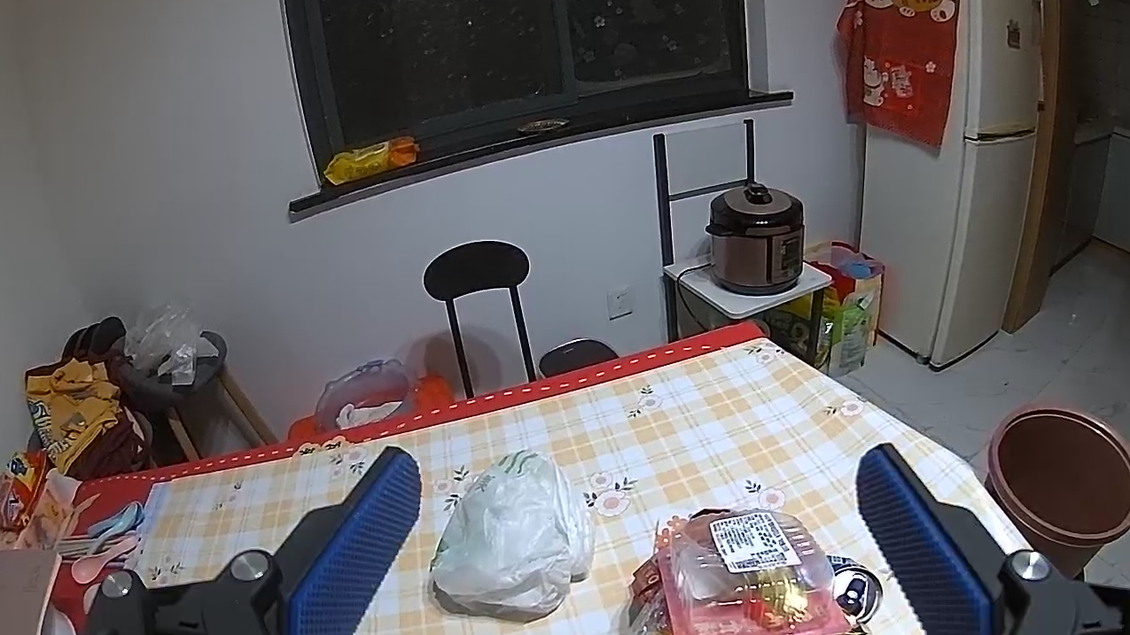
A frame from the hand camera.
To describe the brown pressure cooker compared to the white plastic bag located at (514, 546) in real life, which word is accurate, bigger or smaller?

bigger

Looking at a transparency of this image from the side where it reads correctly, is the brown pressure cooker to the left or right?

right

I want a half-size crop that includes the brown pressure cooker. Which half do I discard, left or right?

left

